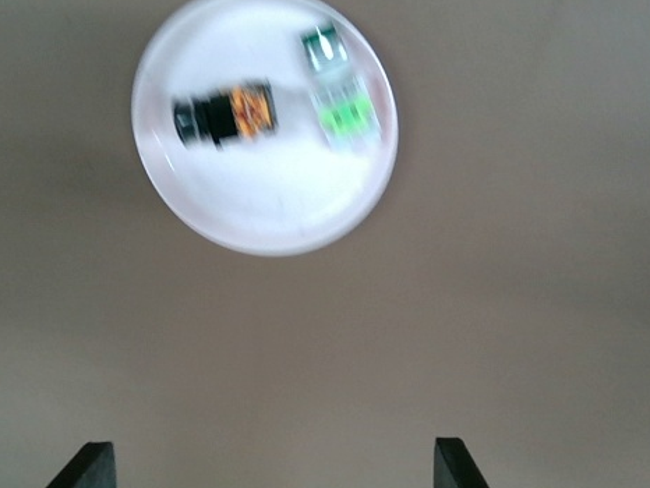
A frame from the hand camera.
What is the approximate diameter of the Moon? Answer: The Moon is approximately 3,475 kilometres in diameter.
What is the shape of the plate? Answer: Round
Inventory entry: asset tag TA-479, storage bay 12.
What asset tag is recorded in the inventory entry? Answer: TA-479
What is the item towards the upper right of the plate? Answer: A small clear bottle-like container
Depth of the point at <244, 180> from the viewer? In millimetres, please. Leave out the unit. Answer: 408
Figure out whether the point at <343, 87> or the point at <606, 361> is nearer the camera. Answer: point at <343, 87>
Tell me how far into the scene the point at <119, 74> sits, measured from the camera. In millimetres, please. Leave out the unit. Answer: 383
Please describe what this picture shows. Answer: A white plate holding two small, blurred bottle-like containers, one dark and orange and the other clear and green, rests on a plain brownish surface, with two dark gripper fingers visible at the bottom edge.
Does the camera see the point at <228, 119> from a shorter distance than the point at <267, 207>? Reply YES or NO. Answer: YES
